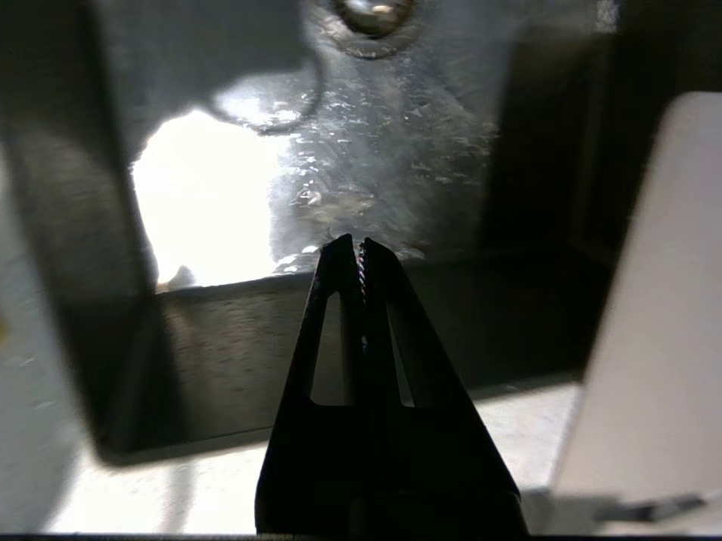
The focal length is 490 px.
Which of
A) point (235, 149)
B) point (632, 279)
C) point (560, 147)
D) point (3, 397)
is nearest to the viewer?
point (3, 397)

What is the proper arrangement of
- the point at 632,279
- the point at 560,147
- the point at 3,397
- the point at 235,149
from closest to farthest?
the point at 3,397 < the point at 632,279 < the point at 235,149 < the point at 560,147

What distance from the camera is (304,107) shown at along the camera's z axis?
0.446 meters

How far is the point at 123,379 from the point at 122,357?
16 millimetres

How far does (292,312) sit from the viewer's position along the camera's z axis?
0.448 metres

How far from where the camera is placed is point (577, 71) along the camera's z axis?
1.655 feet

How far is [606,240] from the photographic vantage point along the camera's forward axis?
1.753ft

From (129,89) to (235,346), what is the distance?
0.237 meters

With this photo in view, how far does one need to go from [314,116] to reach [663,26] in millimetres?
307

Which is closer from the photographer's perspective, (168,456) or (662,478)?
(168,456)

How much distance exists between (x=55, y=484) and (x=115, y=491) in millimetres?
35

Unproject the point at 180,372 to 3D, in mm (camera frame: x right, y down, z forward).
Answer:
(-142, 80, 372)

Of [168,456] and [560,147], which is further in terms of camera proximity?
[560,147]

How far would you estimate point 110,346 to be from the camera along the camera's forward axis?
330 millimetres

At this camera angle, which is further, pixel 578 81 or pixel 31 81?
pixel 578 81

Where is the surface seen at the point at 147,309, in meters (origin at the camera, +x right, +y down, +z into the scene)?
(-0.197, 0.037, 0.436)

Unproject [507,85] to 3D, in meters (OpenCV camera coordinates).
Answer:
(0.140, -0.179, 0.490)

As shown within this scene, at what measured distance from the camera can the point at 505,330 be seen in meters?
0.429

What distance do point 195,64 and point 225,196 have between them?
0.116 metres

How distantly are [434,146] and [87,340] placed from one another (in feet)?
1.159

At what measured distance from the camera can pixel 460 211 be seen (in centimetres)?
52.0

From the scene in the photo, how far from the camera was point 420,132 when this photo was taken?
0.480 meters

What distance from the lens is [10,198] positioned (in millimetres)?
213
